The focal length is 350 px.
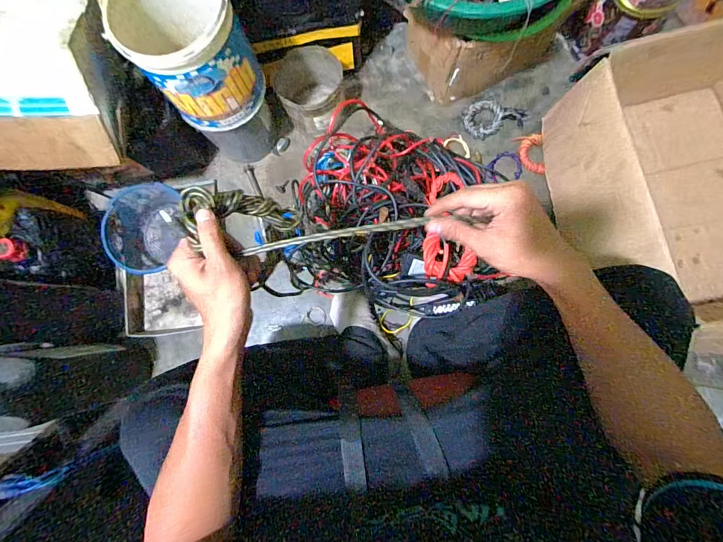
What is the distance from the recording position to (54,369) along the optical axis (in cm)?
61.7

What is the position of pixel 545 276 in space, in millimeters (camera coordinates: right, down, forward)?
(170, 5, 321)

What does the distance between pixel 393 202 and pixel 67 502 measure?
2.469 ft

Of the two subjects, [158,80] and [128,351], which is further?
[128,351]

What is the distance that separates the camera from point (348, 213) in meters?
0.65

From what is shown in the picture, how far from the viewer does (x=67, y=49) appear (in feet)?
1.54

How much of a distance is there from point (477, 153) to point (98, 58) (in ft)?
2.39

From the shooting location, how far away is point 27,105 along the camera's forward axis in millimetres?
496

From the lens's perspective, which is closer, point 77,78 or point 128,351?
point 77,78

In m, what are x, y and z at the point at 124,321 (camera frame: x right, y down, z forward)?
(-0.524, 0.112, 0.766)

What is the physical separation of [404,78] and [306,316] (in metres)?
0.63

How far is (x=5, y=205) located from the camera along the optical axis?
2.203ft

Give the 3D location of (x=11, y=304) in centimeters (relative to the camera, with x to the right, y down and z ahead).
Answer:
(-63.5, 6.1, 62.9)

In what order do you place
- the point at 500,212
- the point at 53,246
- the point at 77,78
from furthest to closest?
the point at 53,246 → the point at 77,78 → the point at 500,212

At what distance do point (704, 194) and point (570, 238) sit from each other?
13.31 inches

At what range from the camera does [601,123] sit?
620 millimetres

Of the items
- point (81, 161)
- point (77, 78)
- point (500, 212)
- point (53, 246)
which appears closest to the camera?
point (500, 212)

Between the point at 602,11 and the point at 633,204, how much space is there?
0.47 m

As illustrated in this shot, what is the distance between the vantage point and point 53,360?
617 mm

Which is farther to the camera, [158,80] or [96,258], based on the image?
[96,258]

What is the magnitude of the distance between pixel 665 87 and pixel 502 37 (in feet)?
1.52

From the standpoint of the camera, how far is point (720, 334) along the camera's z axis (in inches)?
28.00

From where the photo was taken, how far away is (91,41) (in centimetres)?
51.6
